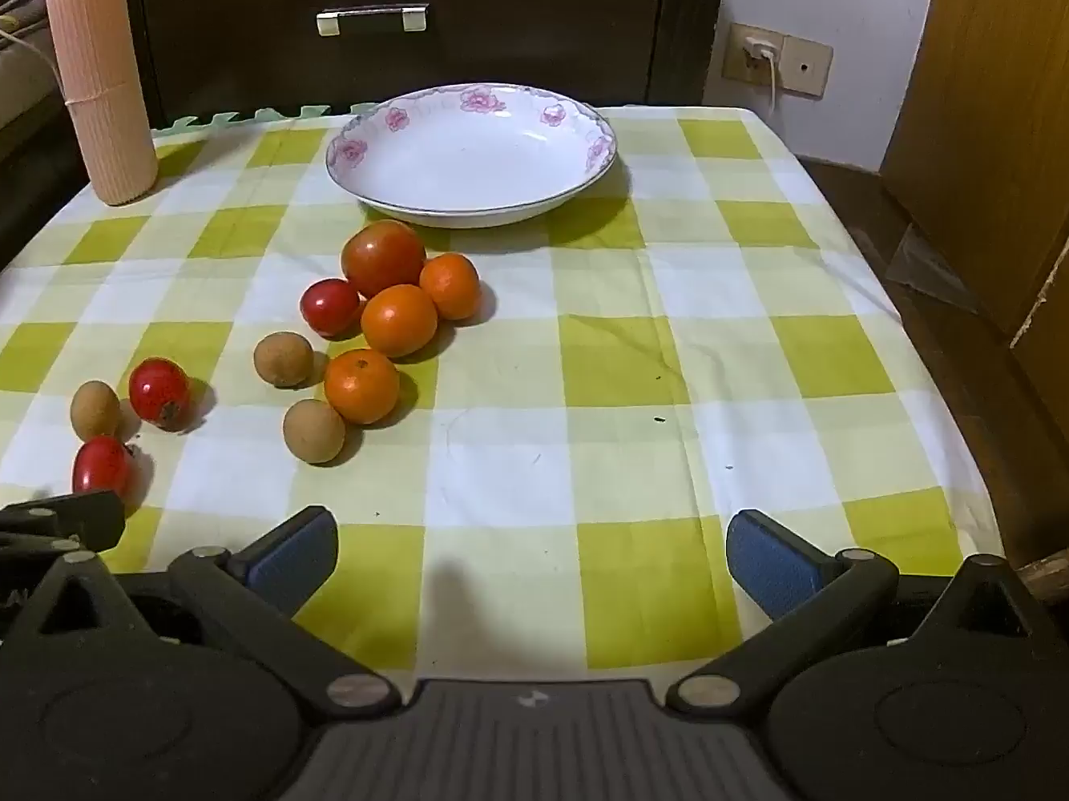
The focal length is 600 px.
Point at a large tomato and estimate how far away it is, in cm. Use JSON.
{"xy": [387, 254], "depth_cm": 27.6}
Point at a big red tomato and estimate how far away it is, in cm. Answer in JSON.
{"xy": [159, 395], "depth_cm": 22.5}
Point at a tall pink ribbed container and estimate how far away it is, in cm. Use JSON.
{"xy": [88, 19], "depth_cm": 25.7}
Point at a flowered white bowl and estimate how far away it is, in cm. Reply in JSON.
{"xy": [467, 153], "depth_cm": 39.5}
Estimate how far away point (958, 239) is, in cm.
67.5
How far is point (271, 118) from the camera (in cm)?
45.5
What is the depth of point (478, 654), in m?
0.185
